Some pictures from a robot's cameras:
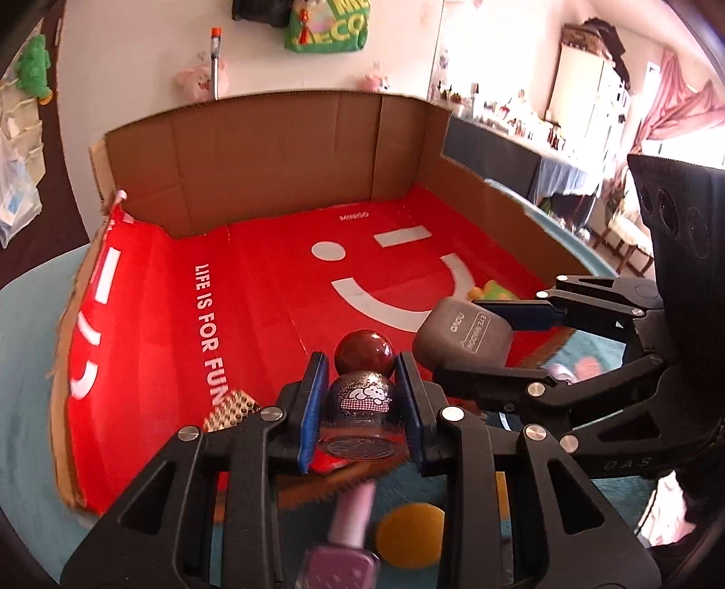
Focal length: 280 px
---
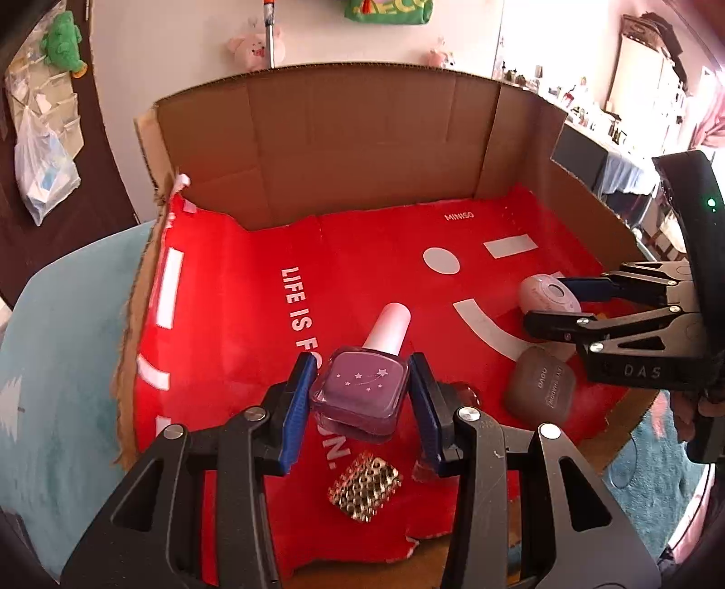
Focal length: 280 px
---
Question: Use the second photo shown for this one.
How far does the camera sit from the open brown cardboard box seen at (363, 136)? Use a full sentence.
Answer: The depth of the open brown cardboard box seen at (363, 136) is 19.6 cm.

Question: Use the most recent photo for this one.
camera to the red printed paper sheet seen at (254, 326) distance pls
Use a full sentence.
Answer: Measured from the camera, the red printed paper sheet seen at (254, 326) is 16.7 cm away.

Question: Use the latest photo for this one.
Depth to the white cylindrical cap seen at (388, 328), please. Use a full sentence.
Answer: The distance from the camera to the white cylindrical cap seen at (388, 328) comes out to 12.7 cm.

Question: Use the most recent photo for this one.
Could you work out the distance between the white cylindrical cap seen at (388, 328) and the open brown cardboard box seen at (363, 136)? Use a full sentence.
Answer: The white cylindrical cap seen at (388, 328) and the open brown cardboard box seen at (363, 136) are 15.5 cm apart.

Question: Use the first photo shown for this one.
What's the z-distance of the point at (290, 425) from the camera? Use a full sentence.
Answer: The point at (290, 425) appears at a camera distance of 7.3 cm.

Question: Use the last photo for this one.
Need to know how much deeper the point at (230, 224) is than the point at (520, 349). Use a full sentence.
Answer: The range offset of the point at (230, 224) beyond the point at (520, 349) is 3.9 cm.

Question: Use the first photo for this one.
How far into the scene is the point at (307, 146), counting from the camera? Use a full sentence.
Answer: The point at (307, 146) has a depth from the camera of 25.1 cm.

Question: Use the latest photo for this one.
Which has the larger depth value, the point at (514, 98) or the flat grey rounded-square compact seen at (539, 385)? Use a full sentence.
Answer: Measured from the camera, the farther of the point at (514, 98) and the flat grey rounded-square compact seen at (539, 385) is the point at (514, 98).

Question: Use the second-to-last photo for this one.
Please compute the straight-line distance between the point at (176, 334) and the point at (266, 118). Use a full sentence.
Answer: Going straight from the point at (176, 334) to the point at (266, 118) covers 20.0 cm.

